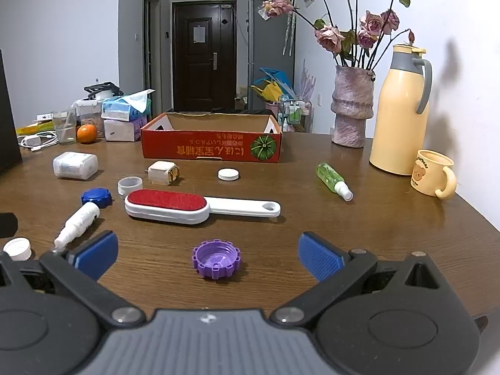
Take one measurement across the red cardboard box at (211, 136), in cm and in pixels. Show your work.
Real span ≈ 32.2 cm
Opposite edges: (141, 134), (281, 139)
Span in pixels = √((281 - 141)² + (139 - 134)²) = 140 px
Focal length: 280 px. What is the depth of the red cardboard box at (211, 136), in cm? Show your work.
Distance = focal length · real span / span in pixels = 280 · 32.2 / 140 = 64.4 cm
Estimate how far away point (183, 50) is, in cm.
474.9
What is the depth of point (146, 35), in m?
3.707
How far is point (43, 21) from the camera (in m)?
2.658
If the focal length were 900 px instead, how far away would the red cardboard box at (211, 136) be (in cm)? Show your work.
Distance = focal length · real span / span in pixels = 900 · 32.2 / 140 = 207.0 cm
